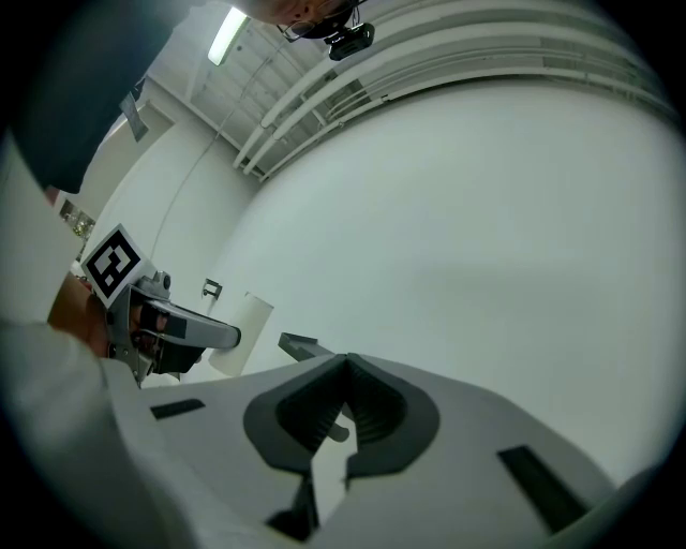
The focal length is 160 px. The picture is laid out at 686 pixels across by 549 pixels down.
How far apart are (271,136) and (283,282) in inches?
72.78

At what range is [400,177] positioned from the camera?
430 millimetres

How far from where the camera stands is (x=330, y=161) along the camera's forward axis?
34.16 inches

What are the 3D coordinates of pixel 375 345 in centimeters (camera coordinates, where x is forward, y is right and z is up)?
(24.1, 4.8, -11.4)

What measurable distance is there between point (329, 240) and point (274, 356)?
1.119 feet

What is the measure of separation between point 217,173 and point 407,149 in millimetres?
2409

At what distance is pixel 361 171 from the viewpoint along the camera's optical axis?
595 mm

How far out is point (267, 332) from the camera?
16.36 inches

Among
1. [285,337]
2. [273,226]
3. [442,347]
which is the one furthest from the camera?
[273,226]

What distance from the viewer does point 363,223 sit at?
16.24 inches

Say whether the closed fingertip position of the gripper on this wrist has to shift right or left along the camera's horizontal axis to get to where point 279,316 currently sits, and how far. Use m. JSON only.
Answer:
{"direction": "left", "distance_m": 0.174}

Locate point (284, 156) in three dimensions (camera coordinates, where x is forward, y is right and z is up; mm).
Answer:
(1695, -757, 1470)

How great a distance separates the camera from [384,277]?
29.7 centimetres

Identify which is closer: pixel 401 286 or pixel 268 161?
pixel 401 286

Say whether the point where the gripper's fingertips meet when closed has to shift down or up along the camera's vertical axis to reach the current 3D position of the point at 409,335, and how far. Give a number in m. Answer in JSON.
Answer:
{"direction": "down", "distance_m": 0.038}

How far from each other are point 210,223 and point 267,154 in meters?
1.147

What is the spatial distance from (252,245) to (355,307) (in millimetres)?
930

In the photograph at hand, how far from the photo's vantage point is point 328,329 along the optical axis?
0.307m

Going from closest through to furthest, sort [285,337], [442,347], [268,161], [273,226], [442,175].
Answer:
[442,347], [285,337], [442,175], [273,226], [268,161]

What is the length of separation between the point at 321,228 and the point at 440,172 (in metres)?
0.392

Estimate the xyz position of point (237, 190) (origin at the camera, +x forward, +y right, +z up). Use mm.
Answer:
(1862, -1496, 1157)

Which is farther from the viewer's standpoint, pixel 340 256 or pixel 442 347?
pixel 340 256

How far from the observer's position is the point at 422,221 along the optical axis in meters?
0.309

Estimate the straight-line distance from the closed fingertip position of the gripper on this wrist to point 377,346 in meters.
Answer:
0.157

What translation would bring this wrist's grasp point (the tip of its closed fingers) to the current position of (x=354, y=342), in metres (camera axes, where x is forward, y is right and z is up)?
(0.157, 0.022, -0.065)

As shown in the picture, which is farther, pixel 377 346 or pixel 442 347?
pixel 377 346

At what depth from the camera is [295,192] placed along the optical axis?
92.7 centimetres
